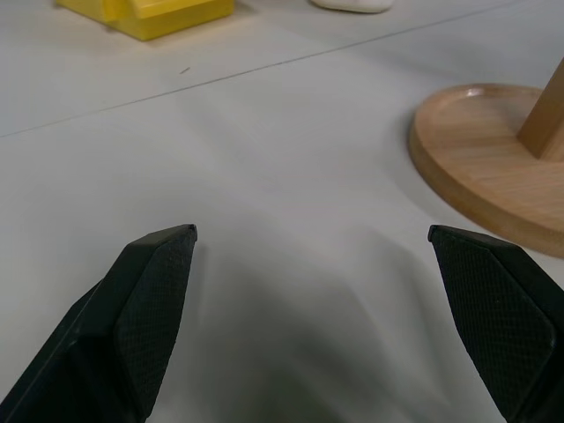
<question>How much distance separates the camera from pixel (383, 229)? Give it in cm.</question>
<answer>14.6 cm, roughly.</answer>
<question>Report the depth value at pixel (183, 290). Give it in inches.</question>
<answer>That's 3.5 in.</answer>
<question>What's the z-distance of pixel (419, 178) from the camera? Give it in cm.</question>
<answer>Approximately 17.3 cm.</answer>
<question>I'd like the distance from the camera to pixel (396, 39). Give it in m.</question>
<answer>Approximately 0.302 m.</answer>
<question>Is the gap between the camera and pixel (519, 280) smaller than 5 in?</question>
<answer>yes</answer>
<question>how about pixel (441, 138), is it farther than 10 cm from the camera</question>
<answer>yes</answer>
